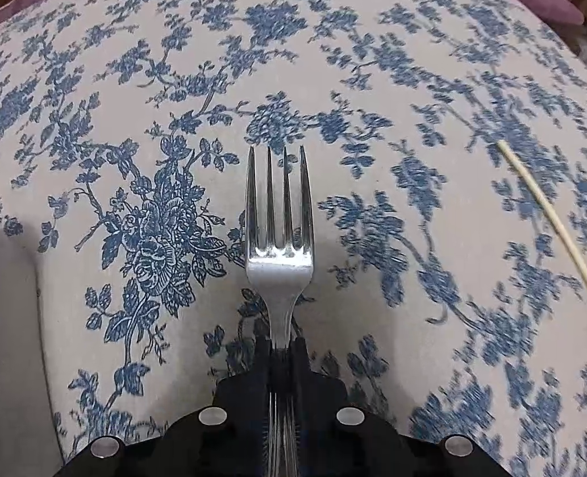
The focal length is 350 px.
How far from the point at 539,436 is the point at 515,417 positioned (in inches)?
0.88

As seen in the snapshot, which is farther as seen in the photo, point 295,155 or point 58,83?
point 58,83

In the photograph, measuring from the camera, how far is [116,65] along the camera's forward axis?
0.221 m

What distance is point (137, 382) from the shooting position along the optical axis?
13.4 cm

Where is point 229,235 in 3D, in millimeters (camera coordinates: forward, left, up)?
(164, 30, 2)

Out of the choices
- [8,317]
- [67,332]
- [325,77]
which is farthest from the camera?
[325,77]

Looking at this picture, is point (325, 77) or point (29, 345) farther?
point (325, 77)

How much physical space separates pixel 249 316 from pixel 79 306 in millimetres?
86

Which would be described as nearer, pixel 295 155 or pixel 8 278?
pixel 8 278

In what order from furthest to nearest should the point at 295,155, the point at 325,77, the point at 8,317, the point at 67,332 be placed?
the point at 325,77 > the point at 295,155 > the point at 67,332 > the point at 8,317

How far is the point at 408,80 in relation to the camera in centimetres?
21.7

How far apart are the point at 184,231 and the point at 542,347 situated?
19.5cm

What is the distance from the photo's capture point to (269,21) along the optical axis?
0.243 m

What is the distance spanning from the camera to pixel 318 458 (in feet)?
0.212

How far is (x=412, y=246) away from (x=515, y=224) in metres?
0.072

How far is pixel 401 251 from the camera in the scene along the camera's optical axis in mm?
163

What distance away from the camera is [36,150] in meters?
0.187

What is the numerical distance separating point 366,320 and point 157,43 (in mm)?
251

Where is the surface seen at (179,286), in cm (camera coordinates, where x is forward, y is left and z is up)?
(15.3, 5.2, -2.2)

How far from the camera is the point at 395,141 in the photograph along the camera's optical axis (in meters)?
0.192

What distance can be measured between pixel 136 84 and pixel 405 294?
0.216 metres

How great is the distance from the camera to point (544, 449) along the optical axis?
0.397ft

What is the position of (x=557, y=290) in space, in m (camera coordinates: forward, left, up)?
(0.157, -0.153, -0.027)
